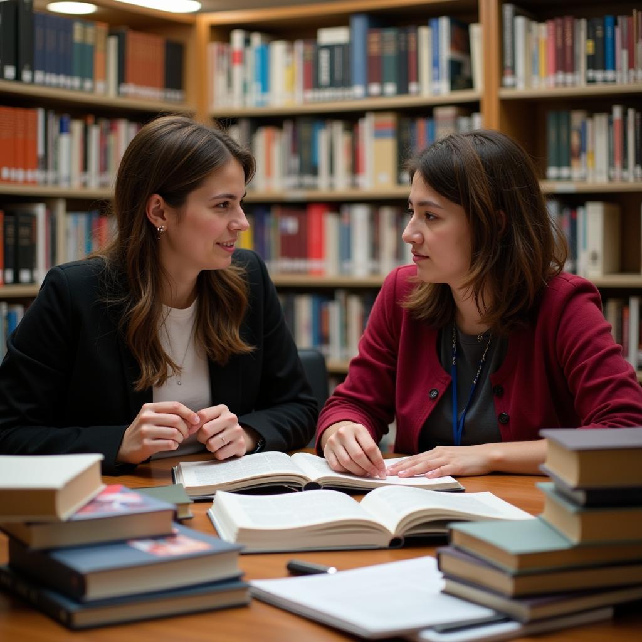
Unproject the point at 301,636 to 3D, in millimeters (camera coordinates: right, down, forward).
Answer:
(-22, 346, 1004)

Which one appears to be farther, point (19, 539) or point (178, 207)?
point (178, 207)

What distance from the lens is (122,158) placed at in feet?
6.82

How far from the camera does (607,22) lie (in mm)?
3369

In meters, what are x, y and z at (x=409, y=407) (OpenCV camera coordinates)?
(0.20, 0.19, 2.02)

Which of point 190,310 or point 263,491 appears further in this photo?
point 190,310

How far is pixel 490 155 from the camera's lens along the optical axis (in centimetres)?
192

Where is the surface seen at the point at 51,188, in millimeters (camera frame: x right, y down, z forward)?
(-1064, -524, 3615)

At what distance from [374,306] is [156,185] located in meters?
0.58

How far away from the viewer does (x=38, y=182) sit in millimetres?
3619

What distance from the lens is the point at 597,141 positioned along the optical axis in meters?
3.43

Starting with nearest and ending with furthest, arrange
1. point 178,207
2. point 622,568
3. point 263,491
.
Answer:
1. point 622,568
2. point 263,491
3. point 178,207

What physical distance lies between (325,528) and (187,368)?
86 centimetres

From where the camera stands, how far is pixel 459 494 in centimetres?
146

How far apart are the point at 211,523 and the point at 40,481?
426mm

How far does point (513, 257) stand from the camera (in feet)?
6.38

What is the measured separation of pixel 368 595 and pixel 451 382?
966 mm

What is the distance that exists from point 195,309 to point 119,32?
2.18m

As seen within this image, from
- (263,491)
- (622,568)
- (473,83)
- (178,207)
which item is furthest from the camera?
(473,83)

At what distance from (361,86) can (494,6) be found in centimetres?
64

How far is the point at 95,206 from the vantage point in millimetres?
3977

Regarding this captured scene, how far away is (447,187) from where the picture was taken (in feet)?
6.28

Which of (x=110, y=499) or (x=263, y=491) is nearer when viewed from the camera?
(x=110, y=499)
